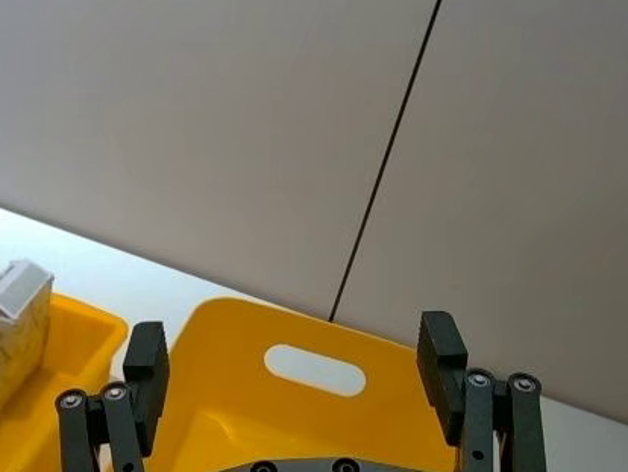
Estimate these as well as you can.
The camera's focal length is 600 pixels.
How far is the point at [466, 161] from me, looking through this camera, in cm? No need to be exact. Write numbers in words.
Fifty-five centimetres.
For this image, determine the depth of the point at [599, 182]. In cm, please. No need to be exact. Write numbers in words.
Fifty-four centimetres.
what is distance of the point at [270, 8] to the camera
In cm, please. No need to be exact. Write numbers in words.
Fifty-two centimetres.
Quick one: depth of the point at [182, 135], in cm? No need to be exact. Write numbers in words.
Fifty-nine centimetres.
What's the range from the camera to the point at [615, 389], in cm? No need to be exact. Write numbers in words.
Sixty-four centimetres.
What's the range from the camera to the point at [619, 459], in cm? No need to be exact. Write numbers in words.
Sixty centimetres.
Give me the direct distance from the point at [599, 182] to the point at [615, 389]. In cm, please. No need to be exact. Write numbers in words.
Twenty-four centimetres.
